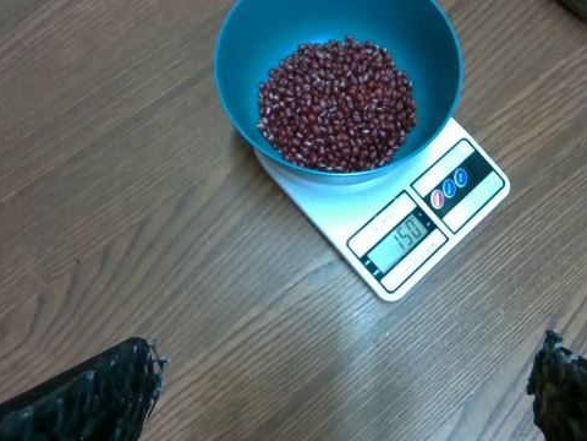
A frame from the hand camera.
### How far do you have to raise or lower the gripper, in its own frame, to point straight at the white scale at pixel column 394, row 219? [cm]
The up/down move of the end effector in its own frame that lines it up with the white scale at pixel column 394, row 219 is 6.9 centimeters down.

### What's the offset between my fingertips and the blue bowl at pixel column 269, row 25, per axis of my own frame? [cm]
Relative to the jaws and in their own frame, the blue bowl at pixel column 269, row 25 is 6.1 centimeters left, 7.4 centimeters up and 26.8 centimeters forward.

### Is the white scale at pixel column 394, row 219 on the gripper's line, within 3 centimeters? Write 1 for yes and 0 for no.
0

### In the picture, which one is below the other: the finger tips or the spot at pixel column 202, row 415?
The spot at pixel column 202, row 415 appears below the finger tips in the picture.

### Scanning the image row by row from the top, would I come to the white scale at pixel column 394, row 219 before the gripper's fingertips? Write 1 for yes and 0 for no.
1.

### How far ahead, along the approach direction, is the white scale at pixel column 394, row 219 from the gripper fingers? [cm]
To be level with the white scale at pixel column 394, row 219, the gripper must still advance 22.2 centimeters.

